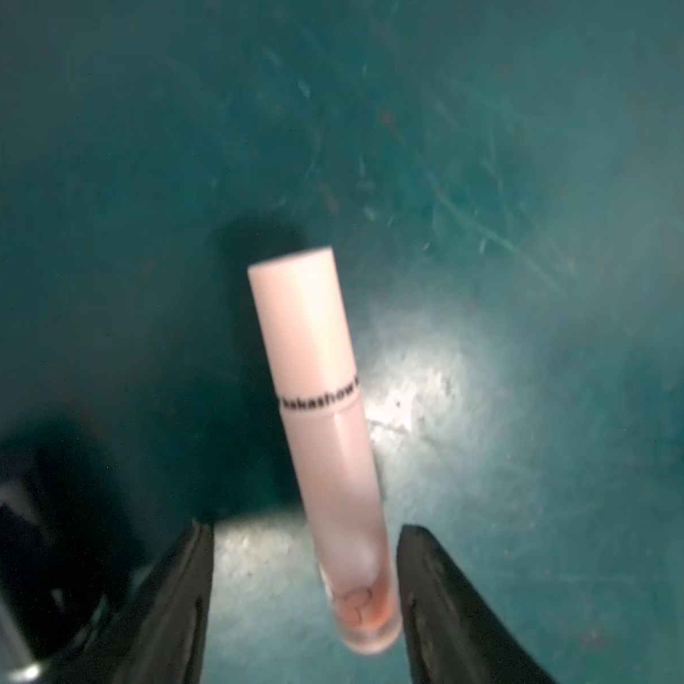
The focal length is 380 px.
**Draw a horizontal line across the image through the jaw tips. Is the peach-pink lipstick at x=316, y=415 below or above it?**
Above

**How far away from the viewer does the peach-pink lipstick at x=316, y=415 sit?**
Approximately 8.0 centimeters

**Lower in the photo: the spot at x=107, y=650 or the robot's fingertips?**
The spot at x=107, y=650

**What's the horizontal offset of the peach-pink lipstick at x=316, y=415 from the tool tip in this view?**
0.2 centimeters right

